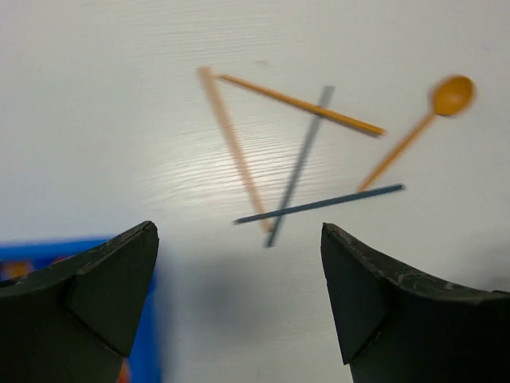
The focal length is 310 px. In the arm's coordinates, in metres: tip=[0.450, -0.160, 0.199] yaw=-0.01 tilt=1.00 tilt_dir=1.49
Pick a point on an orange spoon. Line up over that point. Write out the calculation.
Orange spoon: pixel (454, 95)
Where the gripper would land: (227, 230)
Error right in the picture: about 0.258 m
Error up in the picture: about 0.153 m
Picture right, in the arm's axes = (cos(yaw), sin(yaw)) = (cos(-0.01), sin(-0.01)) = (1.000, -0.010)
Picture up, in the arm's axes = (-sin(yaw), cos(yaw)) = (0.010, 1.000)
Move = error right * picture right + error up * picture up = 0.258 * (1.000, -0.010) + 0.153 * (0.010, 1.000) = (0.260, 0.150) m
Goal = tip + move = (0.450, -0.160) + (0.260, 0.150) = (0.710, -0.010) m
Length of the move = sqrt(0.260^2 + 0.150^2) = 0.300 m
Lined up to begin with (within 0.02 m)? 0.300 >= 0.02, so no
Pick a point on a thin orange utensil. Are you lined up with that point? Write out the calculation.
Thin orange utensil: pixel (327, 113)
Where the gripper would land: (227, 230)
Error right in the picture: about 0.108 m
Error up in the picture: about 0.126 m
Picture right, in the arm's axes = (cos(yaw), sin(yaw)) = (cos(-0.01), sin(-0.01)) = (1.000, -0.010)
Picture up, in the arm's axes = (-sin(yaw), cos(yaw)) = (0.010, 1.000)
Move = error right * picture right + error up * picture up = 0.108 * (1.000, -0.010) + 0.126 * (0.010, 1.000) = (0.109, 0.125) m
Goal = tip + move = (0.450, -0.160) + (0.109, 0.125) = (0.559, -0.035) m
Length of the move = sqrt(0.109^2 + 0.125^2) = 0.166 m
Lined up (within 0.02 m)? 0.166 >= 0.02, so no
